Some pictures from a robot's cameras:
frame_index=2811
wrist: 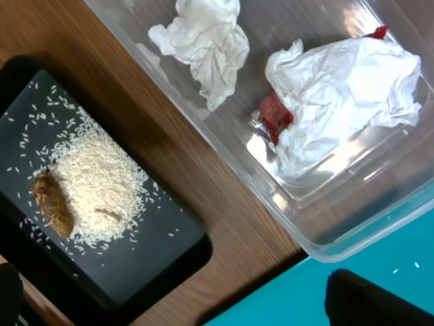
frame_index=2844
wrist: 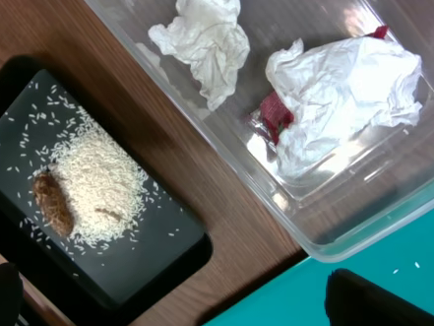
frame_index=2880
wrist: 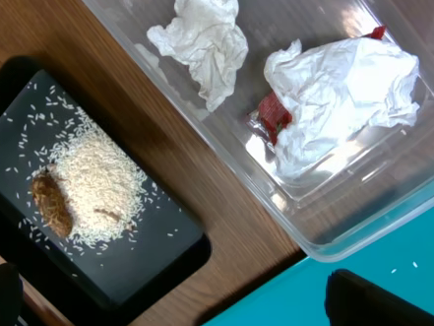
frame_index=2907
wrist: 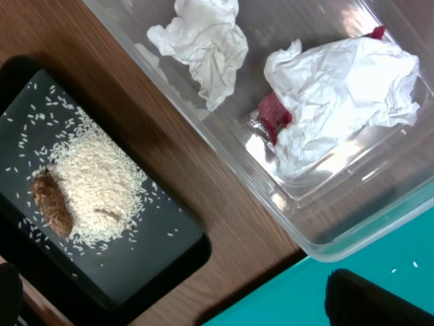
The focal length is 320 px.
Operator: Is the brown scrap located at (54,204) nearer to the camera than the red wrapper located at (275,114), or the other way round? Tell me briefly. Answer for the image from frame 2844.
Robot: The red wrapper sits closer.
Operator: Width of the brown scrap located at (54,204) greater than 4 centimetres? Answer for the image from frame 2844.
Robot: No.
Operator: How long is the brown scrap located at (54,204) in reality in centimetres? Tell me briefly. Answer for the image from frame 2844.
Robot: I'd put the brown scrap located at (54,204) at 7.2 centimetres.
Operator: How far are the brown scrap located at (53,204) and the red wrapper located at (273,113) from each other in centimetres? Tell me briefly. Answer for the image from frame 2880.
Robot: Approximately 24.2 centimetres.
